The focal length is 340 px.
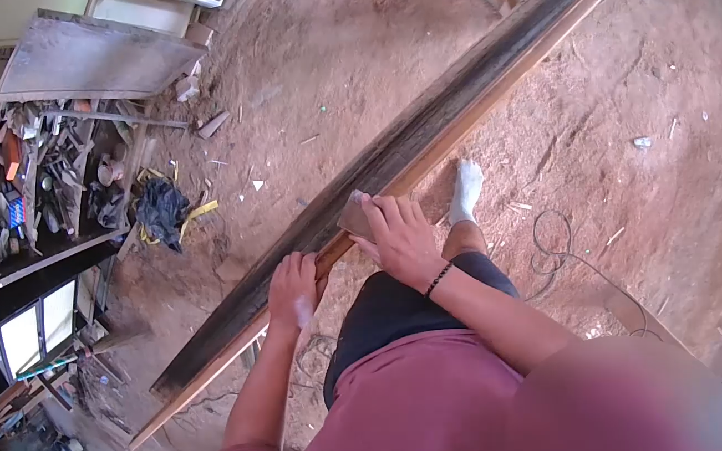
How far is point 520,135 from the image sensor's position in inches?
48.34

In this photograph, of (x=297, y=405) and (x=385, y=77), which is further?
(x=297, y=405)

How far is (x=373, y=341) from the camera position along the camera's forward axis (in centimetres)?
59.6

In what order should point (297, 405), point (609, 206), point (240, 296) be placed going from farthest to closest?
point (297, 405) → point (609, 206) → point (240, 296)

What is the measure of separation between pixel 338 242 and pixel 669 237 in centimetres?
164.9

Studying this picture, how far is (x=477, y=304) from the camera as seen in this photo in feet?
1.483

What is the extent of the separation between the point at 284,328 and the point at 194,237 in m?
1.198

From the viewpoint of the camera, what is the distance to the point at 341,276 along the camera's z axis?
57.73 inches

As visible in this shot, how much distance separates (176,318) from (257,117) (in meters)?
1.229

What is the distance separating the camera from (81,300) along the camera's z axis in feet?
4.871

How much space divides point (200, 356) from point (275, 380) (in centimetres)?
40.3

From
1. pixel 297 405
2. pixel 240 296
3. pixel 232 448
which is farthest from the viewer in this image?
pixel 297 405

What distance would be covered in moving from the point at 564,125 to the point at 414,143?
3.239 feet

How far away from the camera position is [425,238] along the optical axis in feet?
1.643

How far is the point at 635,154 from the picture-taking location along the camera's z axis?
111.0cm

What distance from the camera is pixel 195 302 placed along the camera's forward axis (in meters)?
1.633

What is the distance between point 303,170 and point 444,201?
59.2 centimetres

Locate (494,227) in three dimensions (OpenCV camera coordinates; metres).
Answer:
(0.543, 0.012, 1.318)

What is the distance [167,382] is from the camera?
81.6cm

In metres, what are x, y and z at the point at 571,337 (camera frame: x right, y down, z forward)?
(0.289, 0.162, 0.391)

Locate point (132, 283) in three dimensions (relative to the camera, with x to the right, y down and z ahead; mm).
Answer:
(-1402, 368, 1722)

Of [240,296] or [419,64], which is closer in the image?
[240,296]

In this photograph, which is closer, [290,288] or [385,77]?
[290,288]
